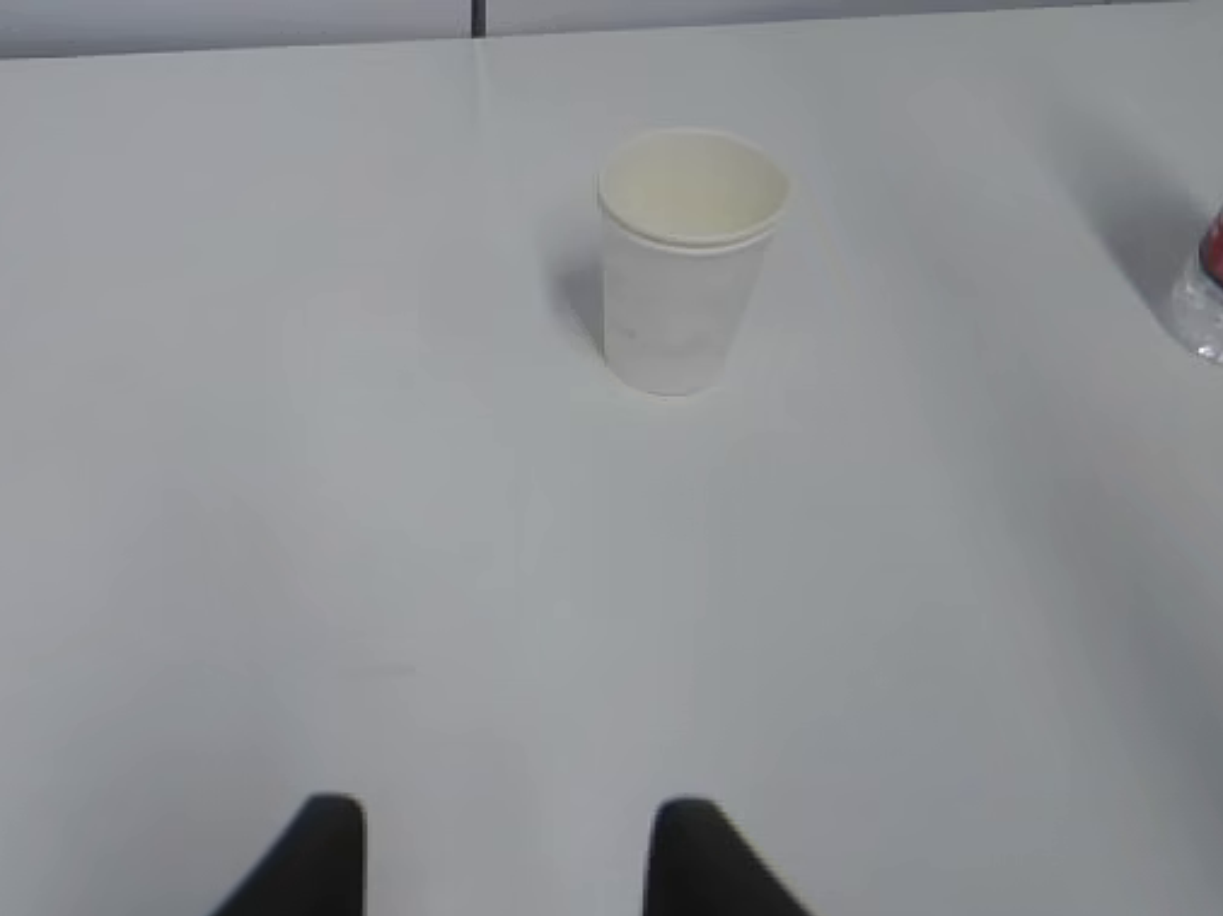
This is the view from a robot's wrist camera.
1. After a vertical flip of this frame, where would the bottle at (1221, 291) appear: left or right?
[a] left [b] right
[b]
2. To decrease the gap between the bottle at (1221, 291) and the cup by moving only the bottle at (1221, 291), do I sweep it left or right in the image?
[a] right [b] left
[b]
